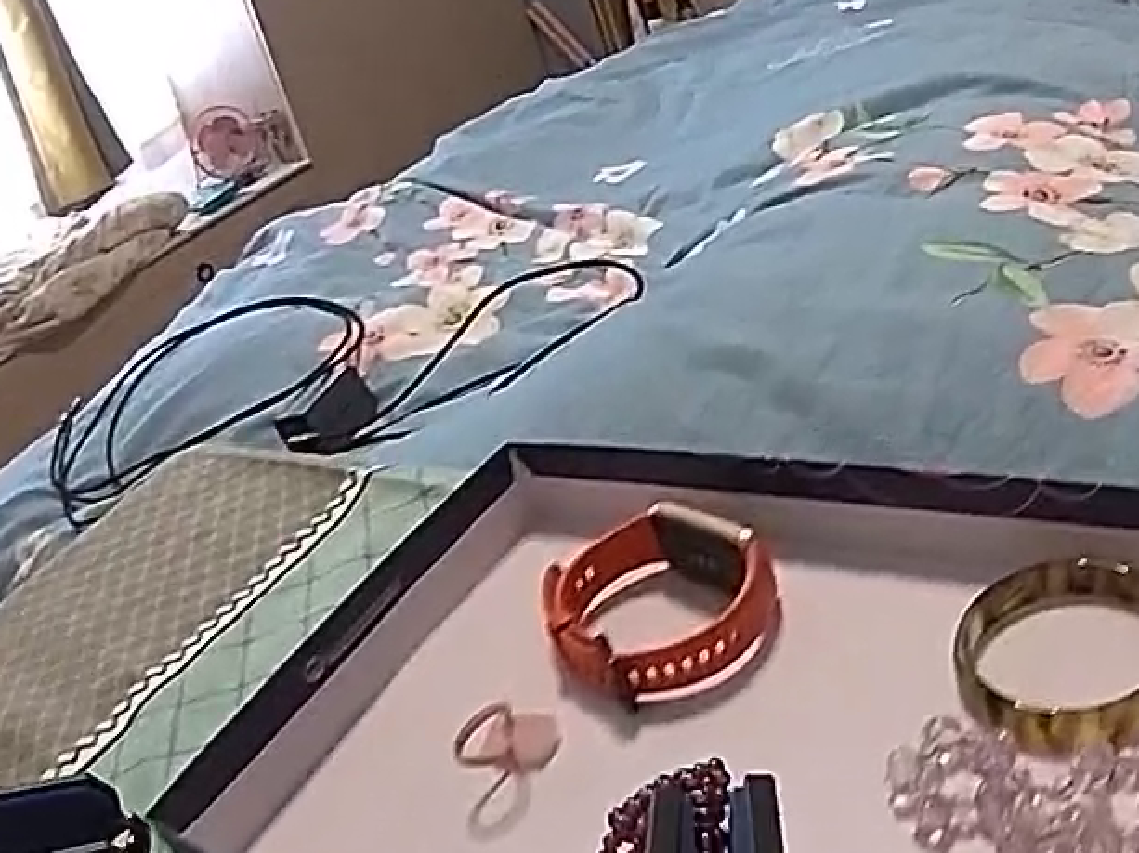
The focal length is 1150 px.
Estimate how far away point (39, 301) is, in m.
1.909
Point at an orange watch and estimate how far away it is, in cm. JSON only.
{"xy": [688, 541], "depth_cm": 34.1}
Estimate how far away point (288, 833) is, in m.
0.307
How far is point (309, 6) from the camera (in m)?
2.285
